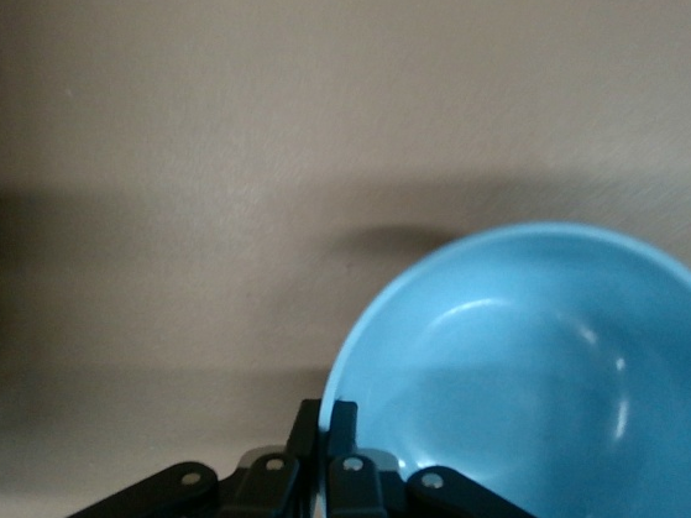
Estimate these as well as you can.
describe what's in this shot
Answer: A black gripper is at the rim of a shiny blue bowl against a plain beige-gray surface.
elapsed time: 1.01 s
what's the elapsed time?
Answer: The elapsed time is 1.01 s.
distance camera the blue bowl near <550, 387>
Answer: 17.5 centimetres
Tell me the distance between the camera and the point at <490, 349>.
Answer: 17.6 centimetres
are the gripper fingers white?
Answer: No, they're black.
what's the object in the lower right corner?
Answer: A blue bowl.
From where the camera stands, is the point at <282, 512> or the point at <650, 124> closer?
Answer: The point at <282, 512>
